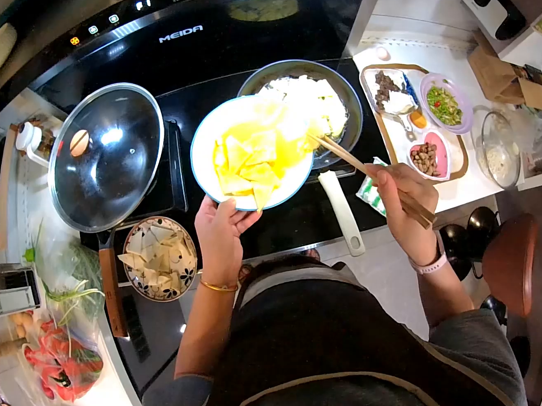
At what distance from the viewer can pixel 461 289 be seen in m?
0.289

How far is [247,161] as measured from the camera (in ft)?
1.317

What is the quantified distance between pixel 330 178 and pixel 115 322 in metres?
0.514

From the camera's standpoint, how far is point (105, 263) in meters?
0.407

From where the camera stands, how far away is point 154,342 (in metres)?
0.811

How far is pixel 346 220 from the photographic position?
0.451 m

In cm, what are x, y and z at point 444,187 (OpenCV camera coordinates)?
(48.6, -4.8, 58.8)

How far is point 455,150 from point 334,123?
40.3 cm

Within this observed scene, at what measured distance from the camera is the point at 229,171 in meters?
0.399

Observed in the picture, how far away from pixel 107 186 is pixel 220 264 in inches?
16.03

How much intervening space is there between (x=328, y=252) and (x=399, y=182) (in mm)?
1092

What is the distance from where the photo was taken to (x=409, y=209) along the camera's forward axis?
24.5cm

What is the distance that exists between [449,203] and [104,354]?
1.090 metres

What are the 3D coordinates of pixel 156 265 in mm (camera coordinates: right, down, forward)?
(-275, 148, 550)

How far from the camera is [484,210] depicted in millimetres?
1235

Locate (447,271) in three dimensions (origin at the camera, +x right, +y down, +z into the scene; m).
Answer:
(0.276, 0.106, 0.317)

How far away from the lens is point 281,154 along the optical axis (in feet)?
1.340

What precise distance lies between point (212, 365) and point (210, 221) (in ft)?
0.710

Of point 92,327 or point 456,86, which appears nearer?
point 92,327
